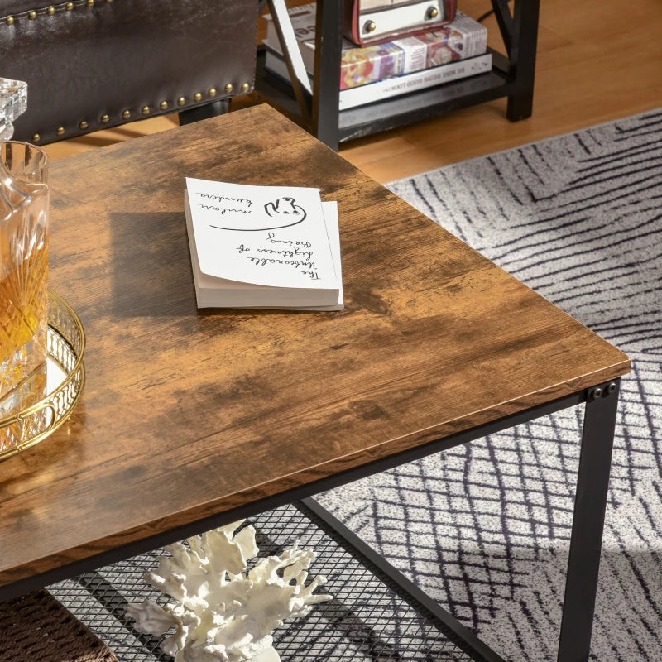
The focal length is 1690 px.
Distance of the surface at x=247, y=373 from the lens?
1.39 m.
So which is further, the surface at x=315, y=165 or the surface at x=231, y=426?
The surface at x=315, y=165.
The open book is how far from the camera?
1.50 m.
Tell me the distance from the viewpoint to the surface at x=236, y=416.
1.34 m.
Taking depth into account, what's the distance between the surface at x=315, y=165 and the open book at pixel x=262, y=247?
0.20 m.
